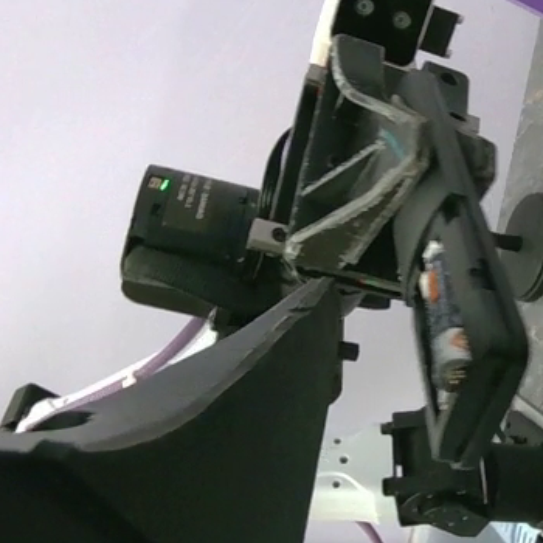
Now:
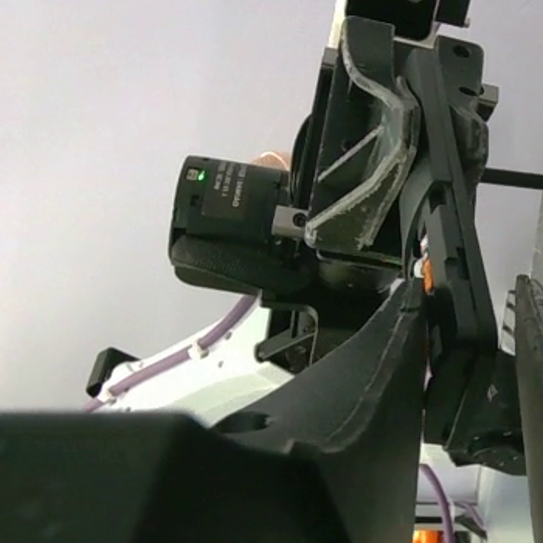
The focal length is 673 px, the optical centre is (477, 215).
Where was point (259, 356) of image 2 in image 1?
hidden
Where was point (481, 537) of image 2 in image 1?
out of view
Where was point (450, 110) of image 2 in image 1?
moved
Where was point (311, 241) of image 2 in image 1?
moved
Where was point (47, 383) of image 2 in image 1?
out of view
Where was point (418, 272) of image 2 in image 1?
moved
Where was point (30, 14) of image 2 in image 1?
out of view
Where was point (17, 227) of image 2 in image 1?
out of view
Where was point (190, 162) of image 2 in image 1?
moved
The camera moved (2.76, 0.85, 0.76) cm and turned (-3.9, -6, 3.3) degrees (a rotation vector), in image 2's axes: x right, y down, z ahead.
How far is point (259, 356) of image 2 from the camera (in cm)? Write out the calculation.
Match in image 1: hidden, so can't triangulate
Depth by eye ≈ 39.2 cm
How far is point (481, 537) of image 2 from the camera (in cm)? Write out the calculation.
Match in image 1: out of view, so can't triangulate
Depth by eye ≈ 82.5 cm
